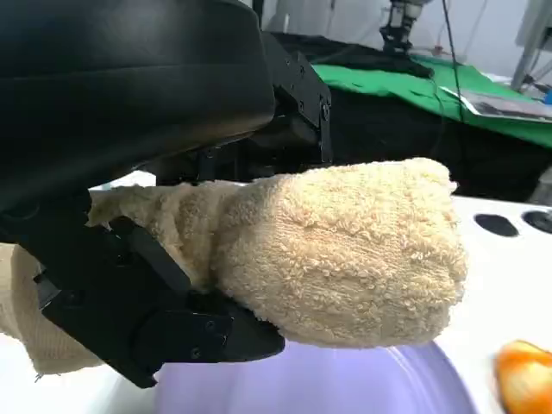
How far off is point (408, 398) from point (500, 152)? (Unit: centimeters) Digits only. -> 66.4
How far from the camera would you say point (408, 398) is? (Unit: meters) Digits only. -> 0.232
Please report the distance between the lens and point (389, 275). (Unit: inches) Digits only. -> 3.6
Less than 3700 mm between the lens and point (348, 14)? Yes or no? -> Yes.
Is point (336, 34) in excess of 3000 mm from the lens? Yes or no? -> No.
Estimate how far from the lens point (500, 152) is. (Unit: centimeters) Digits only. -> 71.5
